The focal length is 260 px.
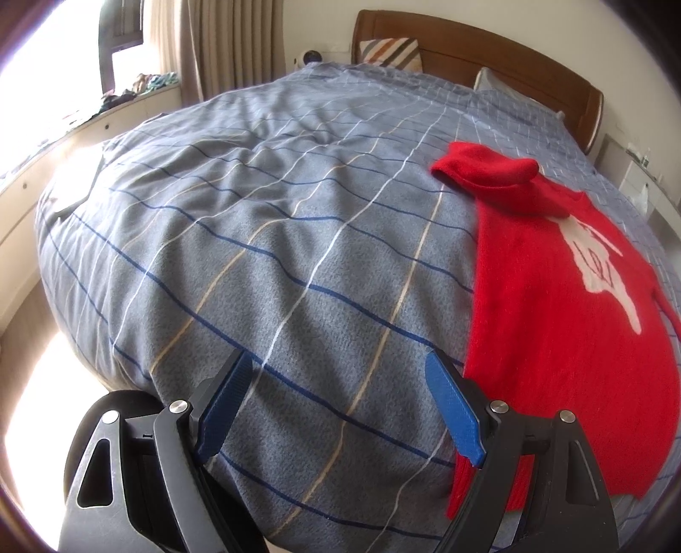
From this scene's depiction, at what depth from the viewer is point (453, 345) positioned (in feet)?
0.414

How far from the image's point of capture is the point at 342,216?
0.182 meters

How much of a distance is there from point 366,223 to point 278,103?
0.431 metres

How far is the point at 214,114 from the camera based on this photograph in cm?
40.7

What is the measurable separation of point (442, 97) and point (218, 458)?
1.275m

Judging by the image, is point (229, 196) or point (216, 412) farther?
point (229, 196)

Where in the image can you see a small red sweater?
(565, 305)

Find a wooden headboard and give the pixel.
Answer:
[467, 46]

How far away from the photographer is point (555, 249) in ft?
0.579

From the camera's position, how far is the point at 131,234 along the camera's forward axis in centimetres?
15.7

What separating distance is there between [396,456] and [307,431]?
44mm

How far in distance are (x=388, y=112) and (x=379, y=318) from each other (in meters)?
0.466

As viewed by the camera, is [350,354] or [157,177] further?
[157,177]

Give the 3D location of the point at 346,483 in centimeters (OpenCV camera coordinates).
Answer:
(0.4, 9.2, 9.5)

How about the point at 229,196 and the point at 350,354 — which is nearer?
the point at 350,354

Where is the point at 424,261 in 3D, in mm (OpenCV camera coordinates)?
(54, -13, 156)

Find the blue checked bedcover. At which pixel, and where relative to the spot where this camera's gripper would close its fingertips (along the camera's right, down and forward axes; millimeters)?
[264, 238], offset (-44, -62, 26)

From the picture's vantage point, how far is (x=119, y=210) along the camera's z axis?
0.583 ft

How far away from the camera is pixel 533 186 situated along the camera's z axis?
0.710ft

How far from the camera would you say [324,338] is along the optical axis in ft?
0.416
